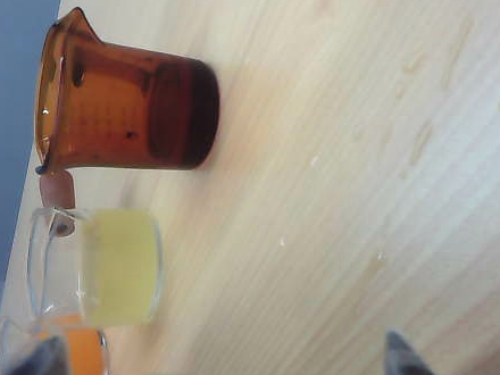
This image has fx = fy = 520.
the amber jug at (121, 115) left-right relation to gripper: left
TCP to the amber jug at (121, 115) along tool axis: 4.2 in
